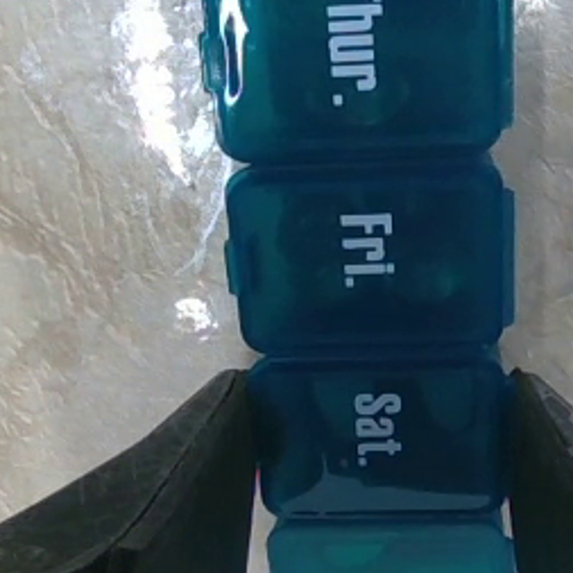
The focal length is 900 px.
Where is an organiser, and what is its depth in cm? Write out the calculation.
Position in the image: (365, 44)
Edge pixels: (205, 55), (510, 39)
Size in the image = sqrt((510 - 205)^2 + (55 - 39)^2) = 305 px
Real size ≈ 4.0 cm
Distance from the camera = focal length * real size / size in the image = 900 * 4.0 / 305 = 11.8 cm
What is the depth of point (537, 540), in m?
0.12
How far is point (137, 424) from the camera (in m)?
0.16
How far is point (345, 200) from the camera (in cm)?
12.3
